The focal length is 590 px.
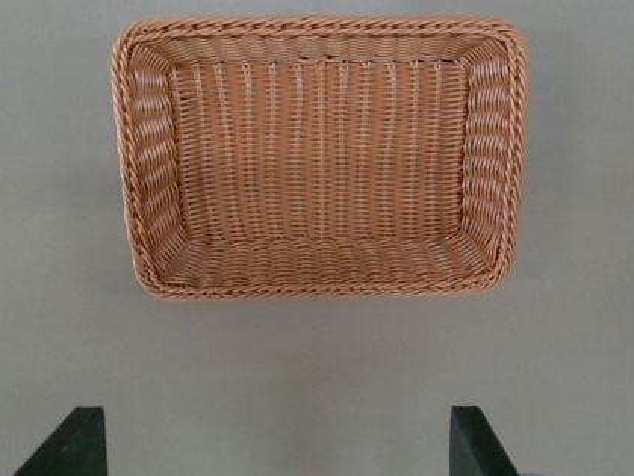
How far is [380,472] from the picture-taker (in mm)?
676

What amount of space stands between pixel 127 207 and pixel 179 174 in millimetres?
69

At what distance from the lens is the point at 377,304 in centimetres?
60.9

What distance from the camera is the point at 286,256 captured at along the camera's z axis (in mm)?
563

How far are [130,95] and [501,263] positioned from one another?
35.5cm

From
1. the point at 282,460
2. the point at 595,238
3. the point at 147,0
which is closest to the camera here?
the point at 147,0

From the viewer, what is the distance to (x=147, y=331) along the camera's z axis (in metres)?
0.605

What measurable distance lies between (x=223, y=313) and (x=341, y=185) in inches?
7.06

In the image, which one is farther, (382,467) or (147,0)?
(382,467)

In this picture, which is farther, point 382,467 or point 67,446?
point 382,467

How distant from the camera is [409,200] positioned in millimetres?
568

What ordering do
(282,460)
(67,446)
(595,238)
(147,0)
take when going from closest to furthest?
(67,446) → (147,0) → (595,238) → (282,460)

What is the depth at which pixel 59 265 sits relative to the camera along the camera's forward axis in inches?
22.76

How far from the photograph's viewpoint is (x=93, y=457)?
0.484 feet

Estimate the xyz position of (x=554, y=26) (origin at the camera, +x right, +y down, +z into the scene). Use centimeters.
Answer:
(22.0, -19.6, 52.8)

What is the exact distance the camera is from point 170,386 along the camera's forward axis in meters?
0.627

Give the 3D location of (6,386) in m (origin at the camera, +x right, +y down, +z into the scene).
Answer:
(-0.323, 0.154, 0.618)

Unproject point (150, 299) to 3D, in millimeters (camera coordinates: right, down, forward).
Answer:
(-167, 62, 594)

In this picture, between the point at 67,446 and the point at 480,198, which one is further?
the point at 480,198

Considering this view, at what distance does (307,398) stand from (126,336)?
0.201 m

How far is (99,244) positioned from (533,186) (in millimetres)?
430

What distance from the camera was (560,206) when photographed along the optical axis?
0.585m
